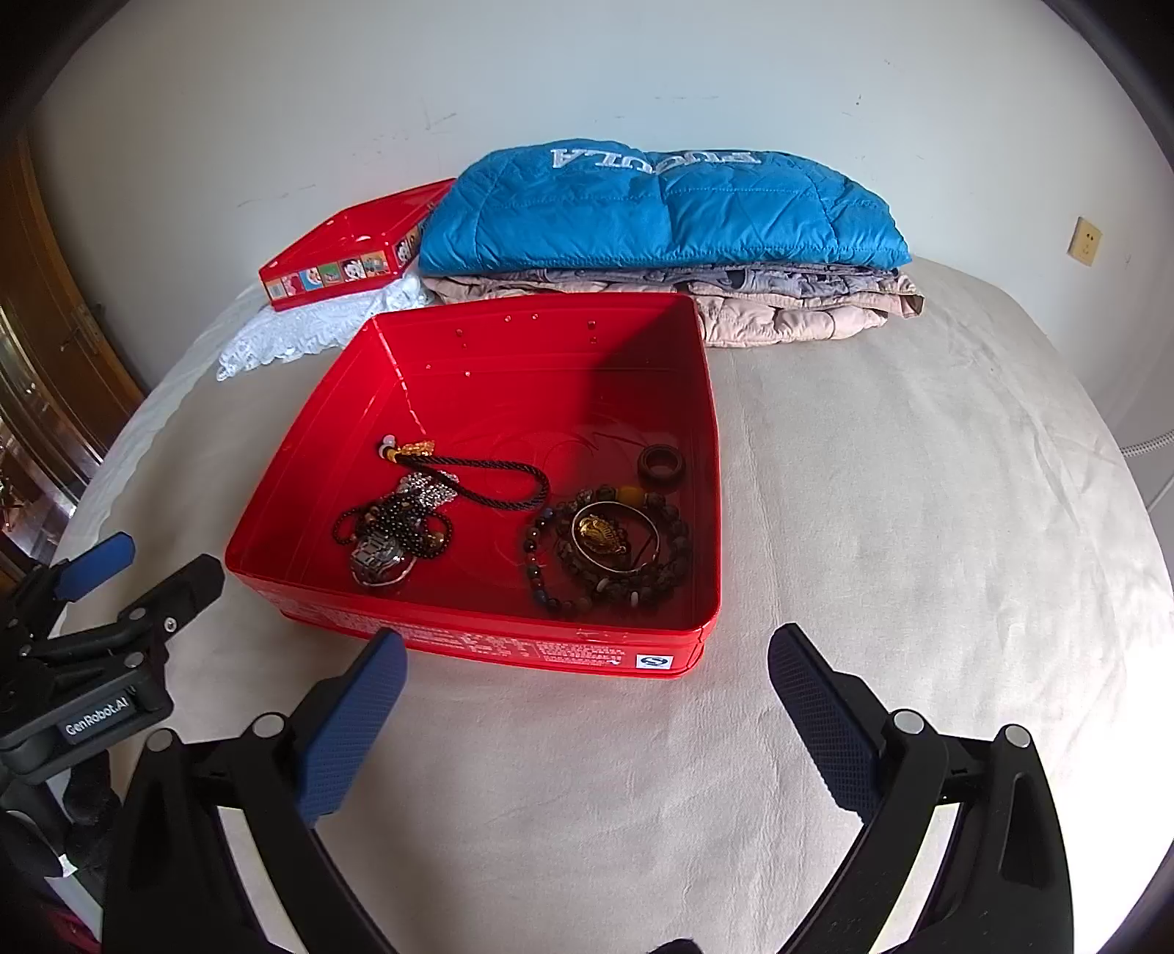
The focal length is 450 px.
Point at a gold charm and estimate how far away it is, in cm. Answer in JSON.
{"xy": [596, 531], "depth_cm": 24.1}
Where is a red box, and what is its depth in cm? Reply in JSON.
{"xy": [564, 385], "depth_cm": 33.1}
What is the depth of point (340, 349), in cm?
41.0
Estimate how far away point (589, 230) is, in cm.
33.9
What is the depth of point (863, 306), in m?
0.331
